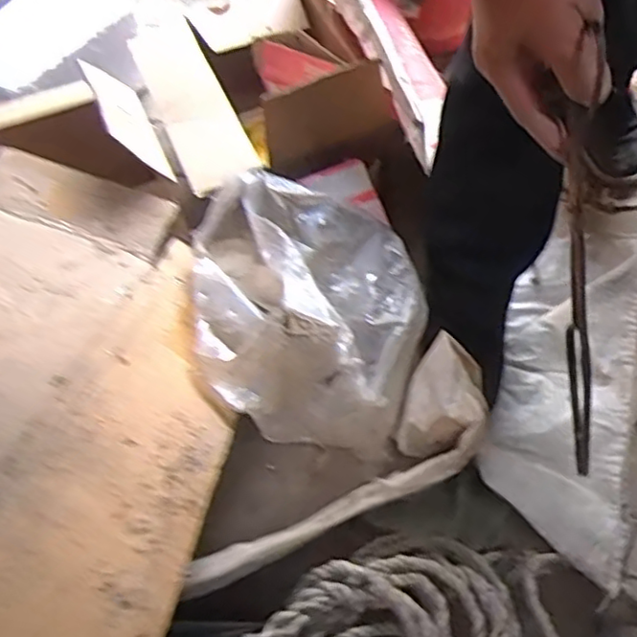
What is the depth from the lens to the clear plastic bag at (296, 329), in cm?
72.5
